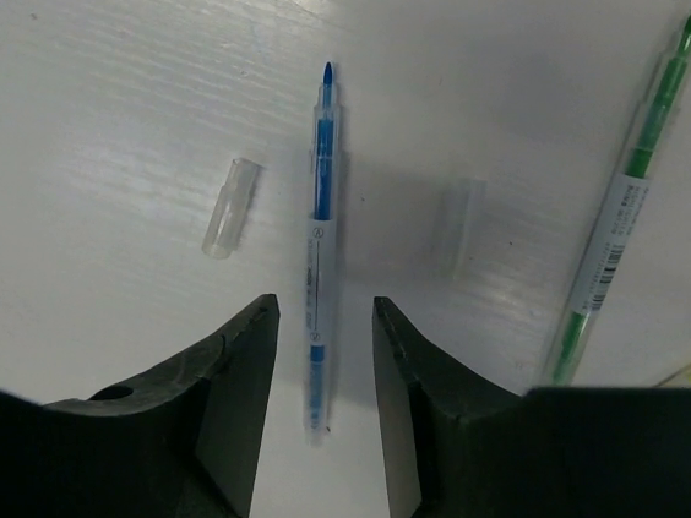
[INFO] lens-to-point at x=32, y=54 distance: 14.1 cm
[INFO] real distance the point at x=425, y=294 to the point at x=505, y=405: 10.2 cm
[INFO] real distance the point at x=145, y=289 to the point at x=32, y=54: 8.3 cm
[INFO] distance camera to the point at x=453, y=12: 13.0 cm
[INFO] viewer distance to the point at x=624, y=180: 14.3 cm
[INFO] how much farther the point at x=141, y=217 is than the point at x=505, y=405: 9.4 cm
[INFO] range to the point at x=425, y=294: 17.0 cm
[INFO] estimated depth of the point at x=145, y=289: 17.5 cm
